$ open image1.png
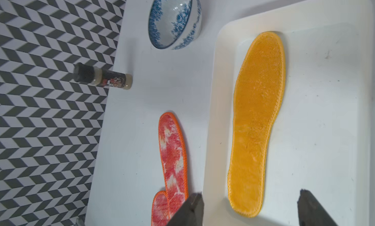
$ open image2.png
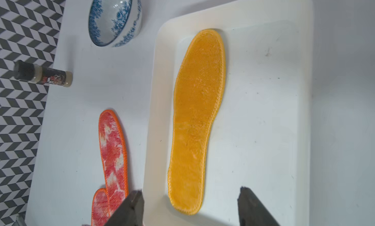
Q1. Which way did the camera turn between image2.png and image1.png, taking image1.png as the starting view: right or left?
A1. right

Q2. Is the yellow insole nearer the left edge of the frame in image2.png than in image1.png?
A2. yes

